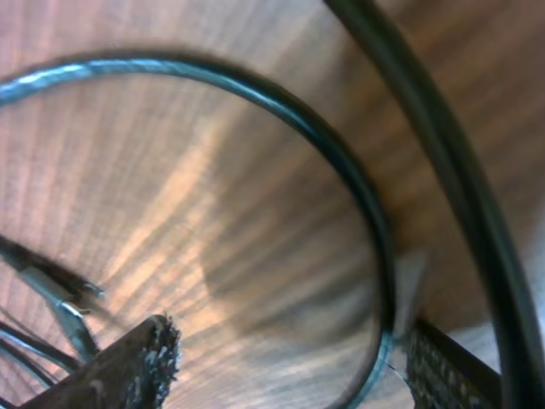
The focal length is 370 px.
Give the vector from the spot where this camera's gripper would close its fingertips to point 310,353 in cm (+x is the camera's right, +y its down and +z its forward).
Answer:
(0.6, 1.3, 2.2)

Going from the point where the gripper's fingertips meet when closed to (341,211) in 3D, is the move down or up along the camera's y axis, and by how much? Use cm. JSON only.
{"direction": "up", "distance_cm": 3.3}

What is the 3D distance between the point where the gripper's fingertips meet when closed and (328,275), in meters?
0.018

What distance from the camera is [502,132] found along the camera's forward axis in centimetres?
6.5

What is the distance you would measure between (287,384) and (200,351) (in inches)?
1.38

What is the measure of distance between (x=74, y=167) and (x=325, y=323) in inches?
3.52

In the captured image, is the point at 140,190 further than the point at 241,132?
Yes

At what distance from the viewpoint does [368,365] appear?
0.359ft

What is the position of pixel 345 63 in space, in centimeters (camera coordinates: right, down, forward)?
(1.4, -2.8, 7.1)

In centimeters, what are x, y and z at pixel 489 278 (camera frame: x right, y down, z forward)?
(4.2, 1.4, 6.8)

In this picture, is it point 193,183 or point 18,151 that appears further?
point 18,151

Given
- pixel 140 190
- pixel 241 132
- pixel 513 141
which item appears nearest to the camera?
pixel 513 141

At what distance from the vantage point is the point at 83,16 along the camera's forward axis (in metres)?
0.089

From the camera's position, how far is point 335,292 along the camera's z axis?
10.1cm

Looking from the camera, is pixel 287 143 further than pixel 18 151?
No

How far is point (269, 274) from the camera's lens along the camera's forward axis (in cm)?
10.7

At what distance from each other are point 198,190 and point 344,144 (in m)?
0.043

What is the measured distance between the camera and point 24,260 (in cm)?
15.4

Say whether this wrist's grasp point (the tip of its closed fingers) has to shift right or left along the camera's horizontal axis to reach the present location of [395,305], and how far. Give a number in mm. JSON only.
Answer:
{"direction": "right", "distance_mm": 26}

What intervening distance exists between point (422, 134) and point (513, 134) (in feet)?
0.052

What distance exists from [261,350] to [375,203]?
72mm

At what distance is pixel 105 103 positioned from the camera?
0.326 ft

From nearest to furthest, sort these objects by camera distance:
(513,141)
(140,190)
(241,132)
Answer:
(513,141) < (241,132) < (140,190)

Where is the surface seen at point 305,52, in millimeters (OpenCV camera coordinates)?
(7, -30, 73)

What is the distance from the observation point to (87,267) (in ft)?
0.461

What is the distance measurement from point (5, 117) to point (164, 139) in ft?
0.191

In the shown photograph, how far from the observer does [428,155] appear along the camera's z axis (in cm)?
7.2
